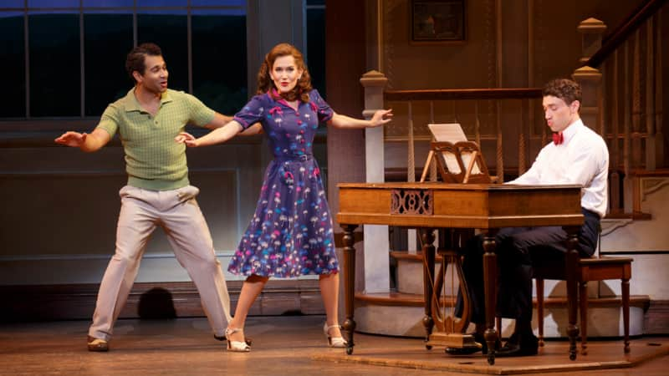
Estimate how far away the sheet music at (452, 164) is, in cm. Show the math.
Endpoints: (427, 125), (480, 172)
True size ≈ 33.5 cm
Apparent size = √((480 - 427)² + (172 - 125)²) = 71 px
Focal length ≈ 2170 px
Depth = focal length × true size / apparent size = 2170 × 33.5 / 71 = 1023.9 cm
